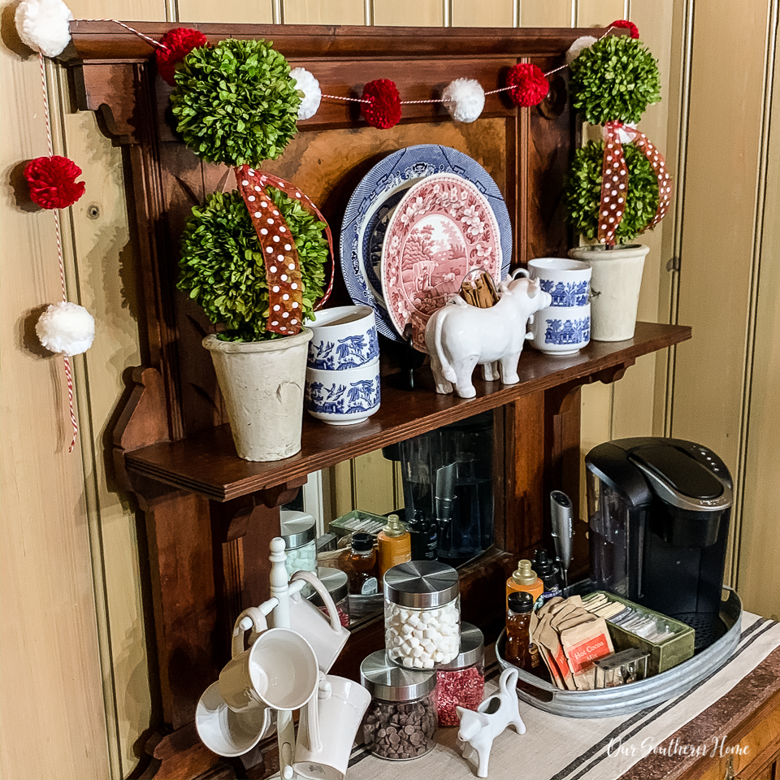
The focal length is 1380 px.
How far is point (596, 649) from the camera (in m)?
1.896
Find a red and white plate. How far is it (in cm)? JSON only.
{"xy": [435, 249], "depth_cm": 184.7}
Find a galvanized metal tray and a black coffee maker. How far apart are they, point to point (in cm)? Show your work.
Galvanized metal tray: at (632, 691), depth ~ 186.6 cm
Black coffee maker: at (661, 526), depth ~ 198.5 cm
Difference across the image ~ 21.9 cm
Depth difference = 198.5 - 186.6 = 11.9 cm
Distance = sqrt(difference across the image**2 + depth difference**2) = sqrt(21.9**2 + 11.9**2) = 24.9 cm
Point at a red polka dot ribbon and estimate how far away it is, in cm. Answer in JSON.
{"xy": [279, 248], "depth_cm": 151.9}
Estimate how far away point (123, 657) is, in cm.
170.2
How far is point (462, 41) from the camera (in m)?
1.820
